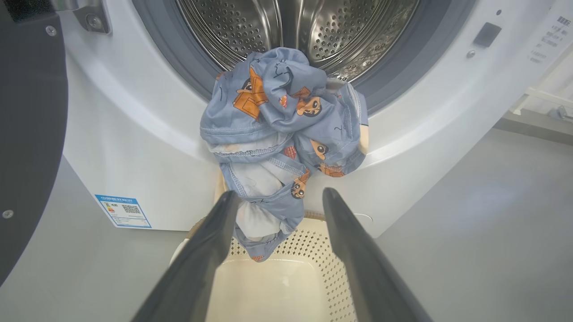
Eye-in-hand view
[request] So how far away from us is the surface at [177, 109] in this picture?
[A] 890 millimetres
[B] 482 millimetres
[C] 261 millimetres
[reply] C
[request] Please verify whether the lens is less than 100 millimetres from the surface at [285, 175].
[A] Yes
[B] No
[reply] B
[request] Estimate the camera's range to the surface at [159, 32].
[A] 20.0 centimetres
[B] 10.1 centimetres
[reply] A
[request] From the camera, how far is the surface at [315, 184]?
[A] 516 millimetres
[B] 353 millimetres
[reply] B
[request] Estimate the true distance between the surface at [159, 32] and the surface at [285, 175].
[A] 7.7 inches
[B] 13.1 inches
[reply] A
